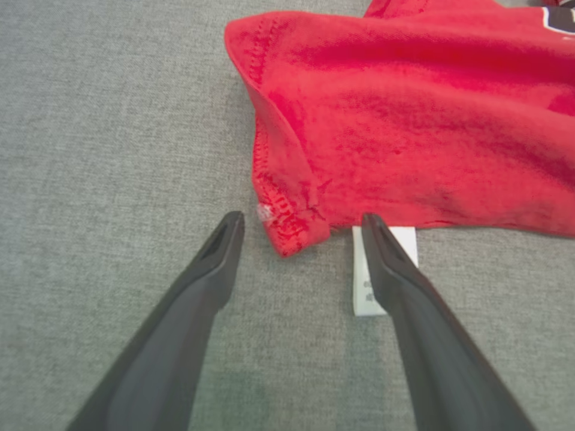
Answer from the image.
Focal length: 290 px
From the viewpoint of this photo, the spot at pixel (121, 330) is 4 in away.
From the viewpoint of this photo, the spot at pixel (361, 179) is 4 in away.
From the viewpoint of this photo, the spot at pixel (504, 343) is 4 in away.
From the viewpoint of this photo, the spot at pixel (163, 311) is 3 in away.
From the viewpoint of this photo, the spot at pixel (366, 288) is 4 in away.
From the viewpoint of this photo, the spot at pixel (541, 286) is 5 in away.
